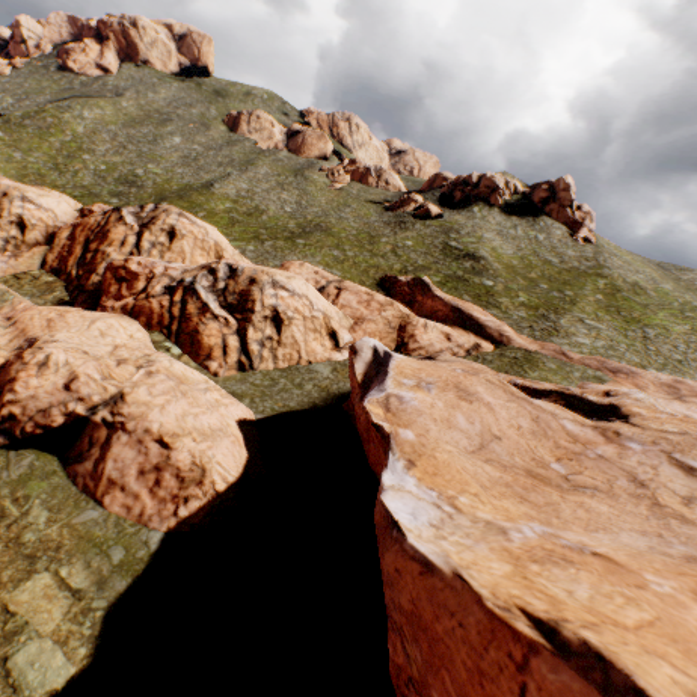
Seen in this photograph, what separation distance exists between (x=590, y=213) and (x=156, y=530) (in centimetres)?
7612

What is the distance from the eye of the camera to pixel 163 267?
36419 mm

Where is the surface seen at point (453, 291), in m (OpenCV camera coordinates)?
(11.00, -6.11, 51.01)

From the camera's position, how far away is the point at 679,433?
784 inches

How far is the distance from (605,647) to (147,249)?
42.8m

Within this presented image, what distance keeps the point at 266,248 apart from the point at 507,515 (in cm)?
4829

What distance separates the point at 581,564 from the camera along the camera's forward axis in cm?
1099

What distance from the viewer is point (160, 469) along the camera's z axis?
21236 mm

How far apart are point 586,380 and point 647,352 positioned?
456 inches

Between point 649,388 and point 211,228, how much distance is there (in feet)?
131

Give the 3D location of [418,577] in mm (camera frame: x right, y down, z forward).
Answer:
(1420, 4637, 10161)

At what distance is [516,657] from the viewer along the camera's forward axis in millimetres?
8189

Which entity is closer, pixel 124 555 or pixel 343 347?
pixel 124 555

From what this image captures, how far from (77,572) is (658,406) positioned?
92.8 feet

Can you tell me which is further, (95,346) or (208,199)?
(208,199)

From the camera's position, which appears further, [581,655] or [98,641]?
[98,641]

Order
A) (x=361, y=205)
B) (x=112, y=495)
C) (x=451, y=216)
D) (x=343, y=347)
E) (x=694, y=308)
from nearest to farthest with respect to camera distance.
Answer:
(x=112, y=495)
(x=343, y=347)
(x=694, y=308)
(x=451, y=216)
(x=361, y=205)

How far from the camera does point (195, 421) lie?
23.7 metres

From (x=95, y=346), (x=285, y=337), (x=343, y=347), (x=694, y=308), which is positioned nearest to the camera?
(x=95, y=346)

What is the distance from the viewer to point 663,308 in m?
53.4

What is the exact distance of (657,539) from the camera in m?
13.6

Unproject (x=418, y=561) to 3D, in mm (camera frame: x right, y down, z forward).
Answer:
(1445, 4404, 10322)

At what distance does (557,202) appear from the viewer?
74227 mm
